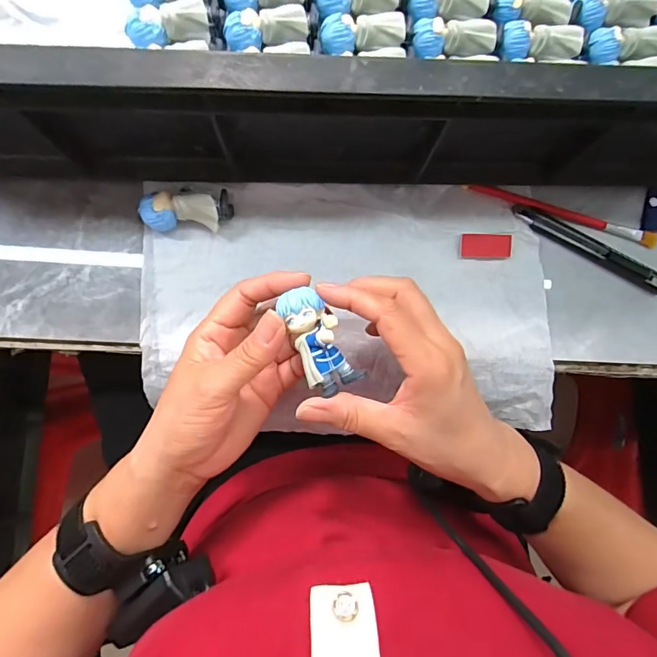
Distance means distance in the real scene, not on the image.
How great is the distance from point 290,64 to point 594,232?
26.1 centimetres

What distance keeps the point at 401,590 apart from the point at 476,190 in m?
0.27

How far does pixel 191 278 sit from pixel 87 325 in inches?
3.04

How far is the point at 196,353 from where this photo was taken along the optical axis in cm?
24.7

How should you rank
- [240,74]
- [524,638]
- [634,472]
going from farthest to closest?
1. [634,472]
2. [240,74]
3. [524,638]

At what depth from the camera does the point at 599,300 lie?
0.32 m

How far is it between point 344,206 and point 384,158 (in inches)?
1.73

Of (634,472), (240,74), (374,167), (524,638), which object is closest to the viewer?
(524,638)

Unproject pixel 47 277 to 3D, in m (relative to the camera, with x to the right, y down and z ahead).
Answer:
(-0.194, -0.036, 0.307)

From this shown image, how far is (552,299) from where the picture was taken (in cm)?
32.1

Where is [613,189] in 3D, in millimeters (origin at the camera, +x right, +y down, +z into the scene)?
(225, -110, 333)

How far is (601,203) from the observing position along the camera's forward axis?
33.0 centimetres

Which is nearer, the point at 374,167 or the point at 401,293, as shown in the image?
the point at 401,293

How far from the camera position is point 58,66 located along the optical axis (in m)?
0.20

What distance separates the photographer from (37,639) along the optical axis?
252mm

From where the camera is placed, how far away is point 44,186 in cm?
31.1

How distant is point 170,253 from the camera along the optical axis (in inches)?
12.31

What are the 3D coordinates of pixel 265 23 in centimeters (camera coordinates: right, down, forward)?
(-4.1, -19.7, 27.8)

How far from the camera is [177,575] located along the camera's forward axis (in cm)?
25.2

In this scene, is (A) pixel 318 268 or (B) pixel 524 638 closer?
(B) pixel 524 638

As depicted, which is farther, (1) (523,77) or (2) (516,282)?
(2) (516,282)

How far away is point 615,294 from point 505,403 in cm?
12.2

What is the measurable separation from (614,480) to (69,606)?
583 mm
